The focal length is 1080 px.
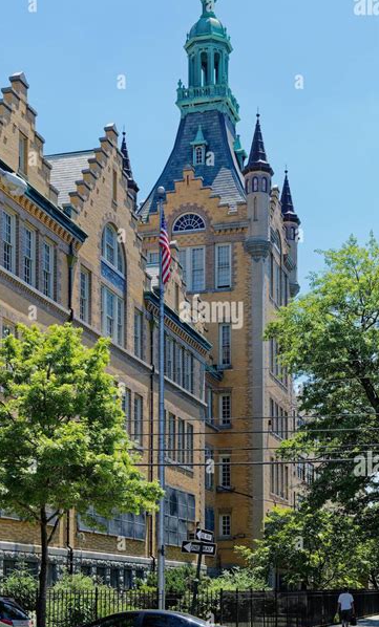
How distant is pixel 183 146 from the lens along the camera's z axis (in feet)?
257

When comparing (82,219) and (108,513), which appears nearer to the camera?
(108,513)

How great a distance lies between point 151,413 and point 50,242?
12096 millimetres

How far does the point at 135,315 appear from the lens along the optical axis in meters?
47.6

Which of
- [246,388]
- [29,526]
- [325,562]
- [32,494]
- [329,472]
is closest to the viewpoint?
[32,494]

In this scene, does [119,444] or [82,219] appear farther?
[82,219]

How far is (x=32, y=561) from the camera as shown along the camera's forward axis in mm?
34698

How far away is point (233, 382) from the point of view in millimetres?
68806

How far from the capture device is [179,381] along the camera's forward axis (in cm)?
5433

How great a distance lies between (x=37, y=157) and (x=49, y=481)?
600 inches

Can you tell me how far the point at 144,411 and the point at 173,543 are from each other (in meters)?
8.65

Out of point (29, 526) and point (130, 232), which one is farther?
point (130, 232)

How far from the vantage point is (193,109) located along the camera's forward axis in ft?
261

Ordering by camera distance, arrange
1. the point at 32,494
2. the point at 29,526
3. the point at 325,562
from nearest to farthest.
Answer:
the point at 32,494, the point at 29,526, the point at 325,562

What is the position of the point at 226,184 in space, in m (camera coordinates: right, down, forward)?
(2.54, -8.93, 74.65)

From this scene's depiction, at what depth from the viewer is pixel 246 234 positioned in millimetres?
70155

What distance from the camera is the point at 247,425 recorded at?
6872 cm

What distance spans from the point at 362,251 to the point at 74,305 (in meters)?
11.5

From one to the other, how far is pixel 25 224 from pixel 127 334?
10519mm

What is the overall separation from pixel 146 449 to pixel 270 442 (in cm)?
2915

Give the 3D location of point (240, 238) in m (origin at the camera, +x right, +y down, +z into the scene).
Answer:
(3.35, -4.88, 70.34)

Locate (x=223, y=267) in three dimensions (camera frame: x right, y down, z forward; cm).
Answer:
(219, -298, 7057)

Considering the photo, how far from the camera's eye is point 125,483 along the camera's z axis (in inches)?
1059
